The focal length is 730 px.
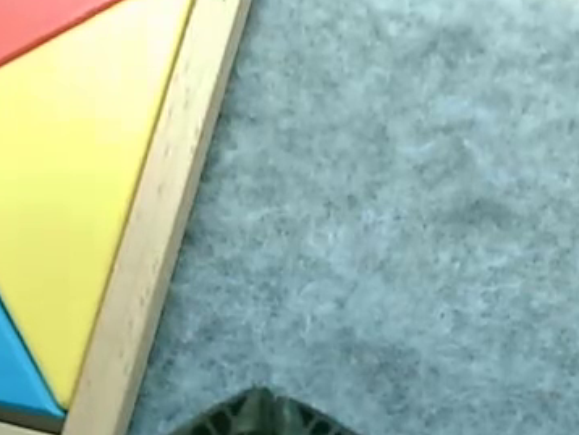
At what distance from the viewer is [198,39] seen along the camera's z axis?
15.0 cm

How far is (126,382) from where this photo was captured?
0.13 metres

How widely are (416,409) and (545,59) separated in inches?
3.07

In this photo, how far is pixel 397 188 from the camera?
147 mm

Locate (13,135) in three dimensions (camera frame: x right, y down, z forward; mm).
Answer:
(-53, -16, 145)

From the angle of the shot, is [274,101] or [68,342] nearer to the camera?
[68,342]

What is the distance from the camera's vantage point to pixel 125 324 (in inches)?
5.30

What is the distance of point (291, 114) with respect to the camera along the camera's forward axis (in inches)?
6.04

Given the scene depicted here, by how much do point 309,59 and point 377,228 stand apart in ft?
0.13

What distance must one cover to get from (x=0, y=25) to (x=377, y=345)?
0.10 m

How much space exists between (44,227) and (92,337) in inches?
0.91

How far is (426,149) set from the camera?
0.15 meters

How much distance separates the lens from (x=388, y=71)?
0.15 m

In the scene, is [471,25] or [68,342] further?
[471,25]

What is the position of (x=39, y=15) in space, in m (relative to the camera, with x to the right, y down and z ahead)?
(-0.050, -0.040, 0.152)

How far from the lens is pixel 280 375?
138 millimetres

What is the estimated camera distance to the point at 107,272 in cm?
13.7

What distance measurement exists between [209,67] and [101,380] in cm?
6.4

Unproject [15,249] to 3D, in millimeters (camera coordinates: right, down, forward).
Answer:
(-51, 6, 139)

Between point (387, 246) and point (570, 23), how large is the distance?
0.205 feet
